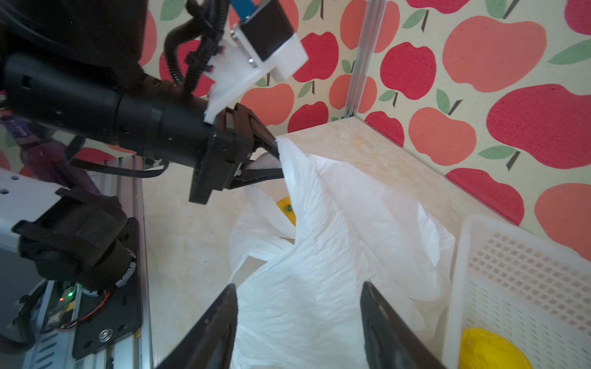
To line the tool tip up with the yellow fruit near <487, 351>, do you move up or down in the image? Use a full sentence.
It has to go down to point at the yellow fruit near <487, 351>.

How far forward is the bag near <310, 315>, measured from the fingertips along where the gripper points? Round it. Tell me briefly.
Around 5 centimetres to go.

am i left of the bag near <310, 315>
Yes

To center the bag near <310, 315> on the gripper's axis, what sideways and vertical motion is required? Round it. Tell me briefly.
It's 1 centimetre to the right and 9 centimetres down.

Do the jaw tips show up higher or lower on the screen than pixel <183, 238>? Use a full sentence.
In the photo, the jaw tips appear lower than pixel <183, 238>.

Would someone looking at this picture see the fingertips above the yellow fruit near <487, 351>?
Yes.

